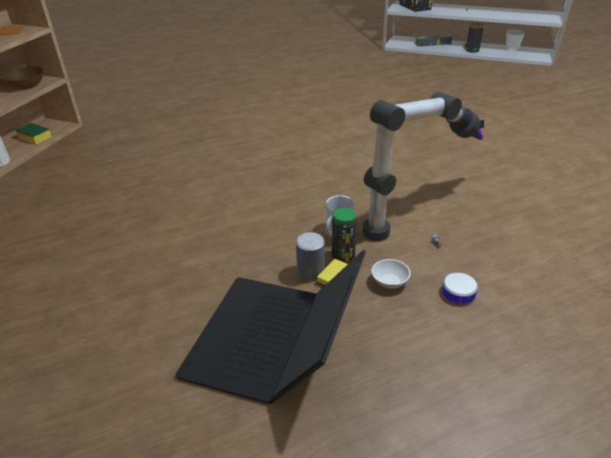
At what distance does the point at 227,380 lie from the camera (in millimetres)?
1109

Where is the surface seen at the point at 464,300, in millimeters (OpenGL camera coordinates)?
(391, -175, -1275)

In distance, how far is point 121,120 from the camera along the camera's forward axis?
2194 mm

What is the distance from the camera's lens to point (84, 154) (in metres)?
1.96

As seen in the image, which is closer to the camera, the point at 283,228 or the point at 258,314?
the point at 258,314

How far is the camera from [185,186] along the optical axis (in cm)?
175.9

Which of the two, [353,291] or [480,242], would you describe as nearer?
[353,291]

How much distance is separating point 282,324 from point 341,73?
1.68 m

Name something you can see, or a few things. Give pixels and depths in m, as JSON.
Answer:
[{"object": "bowl", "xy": [390, 273], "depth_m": 1.377}, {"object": "jar", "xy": [344, 234], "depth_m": 1.359}, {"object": "can", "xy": [459, 288], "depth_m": 1.283}]

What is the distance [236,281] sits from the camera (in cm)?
135.7

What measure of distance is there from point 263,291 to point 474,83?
164.5cm

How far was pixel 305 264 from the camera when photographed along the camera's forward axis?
1.33 meters

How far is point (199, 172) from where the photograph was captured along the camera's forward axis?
182.9 centimetres

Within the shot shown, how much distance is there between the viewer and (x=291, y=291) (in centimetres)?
132.3

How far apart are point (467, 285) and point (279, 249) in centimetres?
51.7

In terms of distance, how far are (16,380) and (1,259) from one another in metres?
0.48

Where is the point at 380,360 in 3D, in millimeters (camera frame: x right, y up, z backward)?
(167, -293, -1156)

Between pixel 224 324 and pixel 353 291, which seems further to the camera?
pixel 353 291
